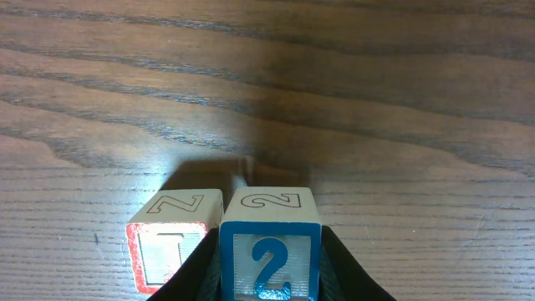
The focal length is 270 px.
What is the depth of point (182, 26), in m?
0.107
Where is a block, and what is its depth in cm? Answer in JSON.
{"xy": [270, 230], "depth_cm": 7.4}
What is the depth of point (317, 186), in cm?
12.2
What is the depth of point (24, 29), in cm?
10.8
